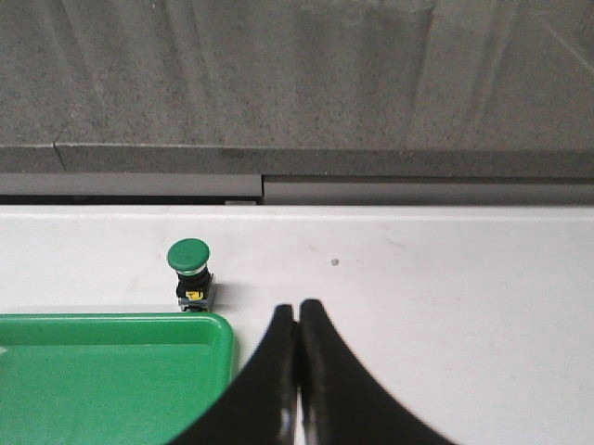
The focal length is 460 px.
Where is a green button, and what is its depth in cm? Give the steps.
Position in the image: (188, 254)
Edge pixels: (167, 255), (209, 255)
Apparent size = 209 - 167 = 42 px
True size ≈ 3.8 cm
Depth = focal length · true size / apparent size = 460 · 3.8 / 42 = 41.6 cm
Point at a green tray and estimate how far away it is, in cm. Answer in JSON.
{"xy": [87, 377], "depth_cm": 41.5}
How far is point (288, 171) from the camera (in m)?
0.53
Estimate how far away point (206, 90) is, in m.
0.60
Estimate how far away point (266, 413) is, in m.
0.07
